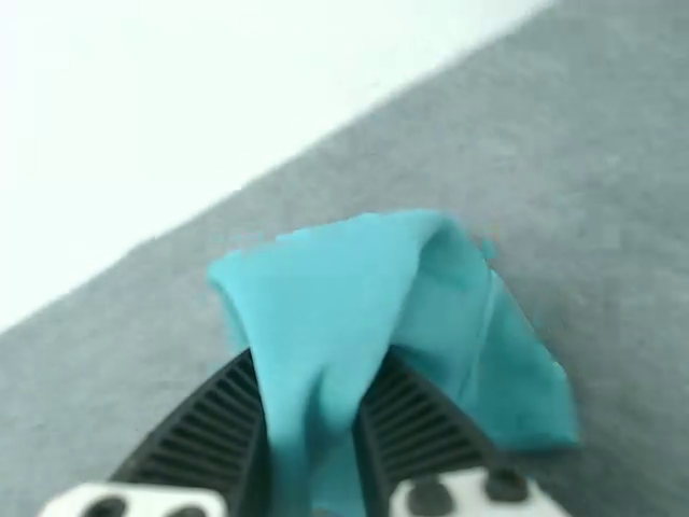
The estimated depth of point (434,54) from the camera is 41cm.
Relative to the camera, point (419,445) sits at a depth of 9cm.
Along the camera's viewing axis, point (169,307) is 37cm out.
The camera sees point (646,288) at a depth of 25cm.
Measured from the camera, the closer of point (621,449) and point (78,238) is point (621,449).
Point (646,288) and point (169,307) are 31cm apart.
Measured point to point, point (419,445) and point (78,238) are 39cm apart.
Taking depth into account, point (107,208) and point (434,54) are 30cm apart.
